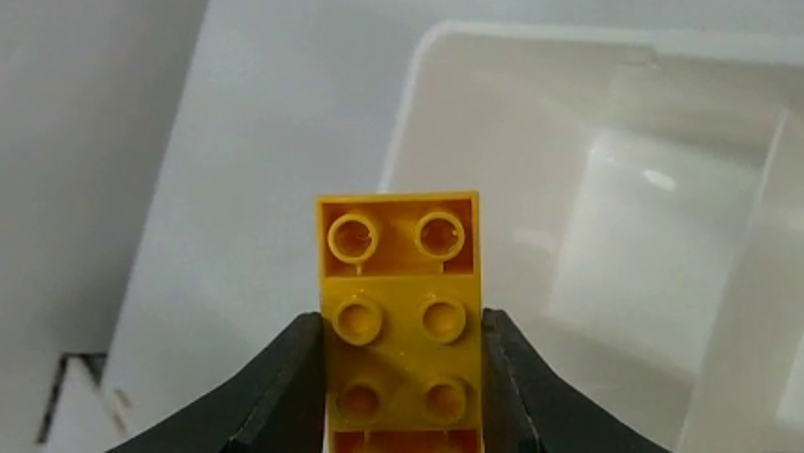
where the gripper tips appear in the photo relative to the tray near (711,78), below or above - Below
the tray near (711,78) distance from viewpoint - 18.1 centimeters
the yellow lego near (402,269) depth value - 14.3 centimeters
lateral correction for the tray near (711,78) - Right
